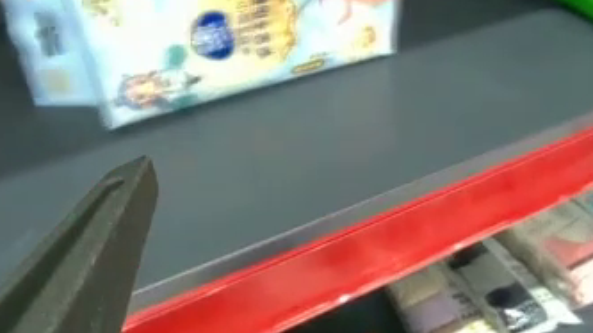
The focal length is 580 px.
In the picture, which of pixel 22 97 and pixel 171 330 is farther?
pixel 22 97

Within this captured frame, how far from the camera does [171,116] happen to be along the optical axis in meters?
0.401

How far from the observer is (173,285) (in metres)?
0.286

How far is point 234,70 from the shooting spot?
0.389 m

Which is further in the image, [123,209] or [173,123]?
[173,123]

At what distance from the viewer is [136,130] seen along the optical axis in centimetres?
39.1

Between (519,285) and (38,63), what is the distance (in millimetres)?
597

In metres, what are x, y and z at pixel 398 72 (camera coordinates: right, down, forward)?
(0.076, -0.069, 0.426)

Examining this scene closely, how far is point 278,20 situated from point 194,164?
10.7cm

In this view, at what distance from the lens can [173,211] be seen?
0.328 metres

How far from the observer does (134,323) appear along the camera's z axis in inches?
10.83

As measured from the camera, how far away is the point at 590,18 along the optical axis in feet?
1.559

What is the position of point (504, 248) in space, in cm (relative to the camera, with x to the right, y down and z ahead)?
(29.6, 11.6, 79.7)

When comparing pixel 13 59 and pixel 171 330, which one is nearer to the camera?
pixel 171 330

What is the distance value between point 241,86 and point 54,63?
12.3 centimetres

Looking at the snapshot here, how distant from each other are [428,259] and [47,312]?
0.906 ft

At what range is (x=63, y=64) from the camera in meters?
0.396
